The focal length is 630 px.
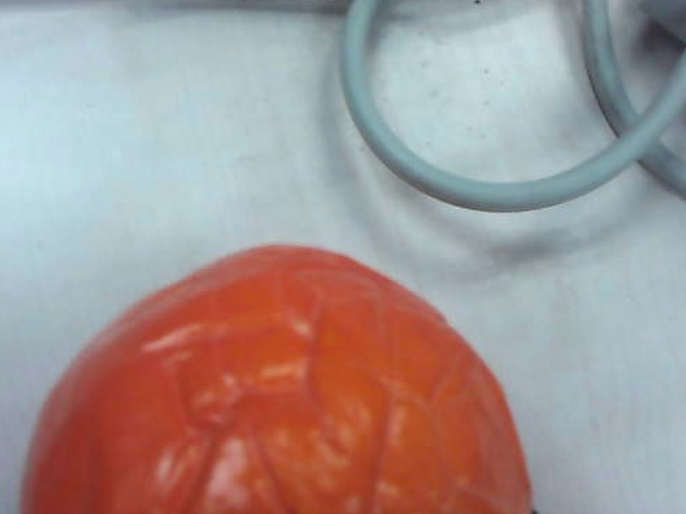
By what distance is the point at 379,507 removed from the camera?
0.231 ft

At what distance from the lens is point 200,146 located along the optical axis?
0.156 m

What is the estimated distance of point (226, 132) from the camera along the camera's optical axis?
0.519 ft

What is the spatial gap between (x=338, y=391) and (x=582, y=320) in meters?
0.104

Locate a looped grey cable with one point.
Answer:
(487, 190)

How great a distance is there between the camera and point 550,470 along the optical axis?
0.150 m

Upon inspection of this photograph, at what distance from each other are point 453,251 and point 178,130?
0.247 feet

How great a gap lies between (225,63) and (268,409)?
114 millimetres

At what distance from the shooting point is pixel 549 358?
0.156 meters

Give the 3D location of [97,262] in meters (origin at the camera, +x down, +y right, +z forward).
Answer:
(0.001, -0.057, 0.147)

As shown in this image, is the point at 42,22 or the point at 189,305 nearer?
the point at 189,305

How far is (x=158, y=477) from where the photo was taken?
69mm

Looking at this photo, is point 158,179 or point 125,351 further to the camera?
point 158,179

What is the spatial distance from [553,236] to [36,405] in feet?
0.426

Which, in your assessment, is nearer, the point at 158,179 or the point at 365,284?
the point at 365,284

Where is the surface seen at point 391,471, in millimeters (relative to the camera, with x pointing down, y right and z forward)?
(24, 6, 72)

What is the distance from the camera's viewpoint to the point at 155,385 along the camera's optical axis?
0.075 meters

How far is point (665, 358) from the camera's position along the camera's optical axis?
0.526 ft
